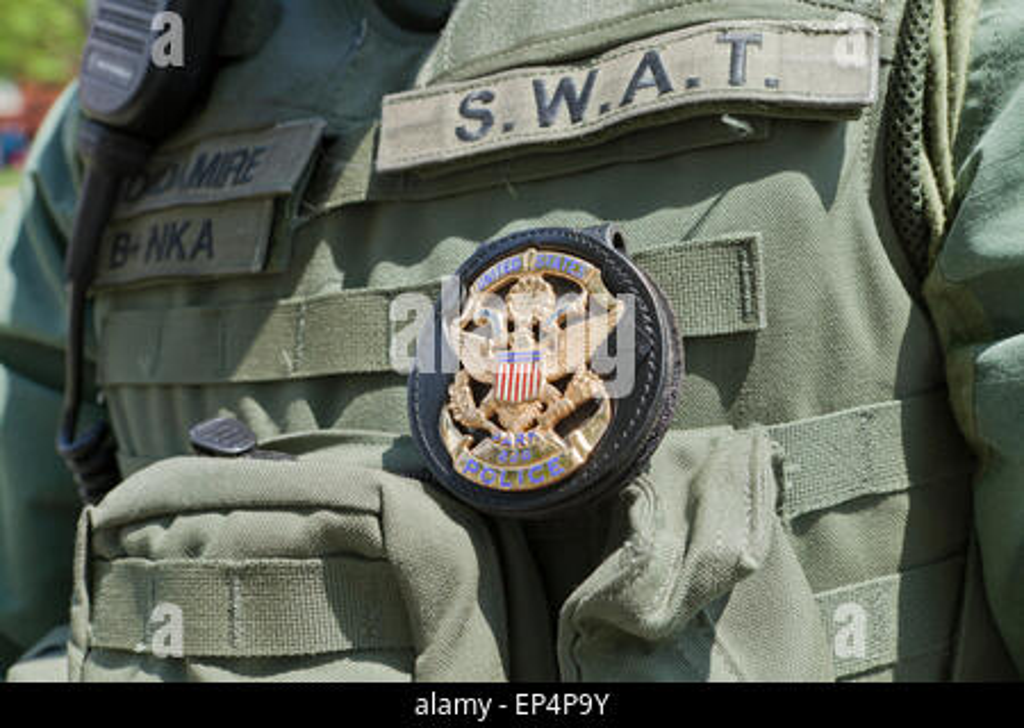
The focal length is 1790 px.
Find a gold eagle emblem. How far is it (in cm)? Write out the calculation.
Location: (529, 371)
Edge pixels: (504, 490), (554, 251)
Apparent size = sqrt((554 - 504)^2 + (490 - 251)^2) = 244 px
True size ≈ 6.8 cm
Depth = focal length * true size / apparent size = 1790 * 6.8 / 244 = 49.9 cm
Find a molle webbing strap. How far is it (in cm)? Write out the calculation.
Location: (369, 326)
Edge pixels: (101, 358), (761, 280)
Apparent size = sqrt((761 - 101)^2 + (358 - 280)^2) = 665 px
True size ≈ 21.2 cm
Depth = focal length * true size / apparent size = 1790 * 21.2 / 665 = 57.1 cm
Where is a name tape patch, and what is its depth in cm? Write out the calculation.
Location: (636, 87)
Edge pixels: (381, 133), (877, 46)
Apparent size = sqrt((877 - 381)^2 + (133 - 46)^2) = 504 px
True size ≈ 14.5 cm
Depth = focal length * true size / apparent size = 1790 * 14.5 / 504 = 51.5 cm
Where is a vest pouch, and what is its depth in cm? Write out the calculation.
Location: (287, 574)
Edge pixels: (78, 574), (501, 574)
Apparent size = 501 - 78 = 423 px
True size ≈ 11.8 cm
Depth = focal length * true size / apparent size = 1790 * 11.8 / 423 = 49.9 cm
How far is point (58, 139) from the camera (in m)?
0.682
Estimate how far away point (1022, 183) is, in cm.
48.3
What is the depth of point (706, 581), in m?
0.463
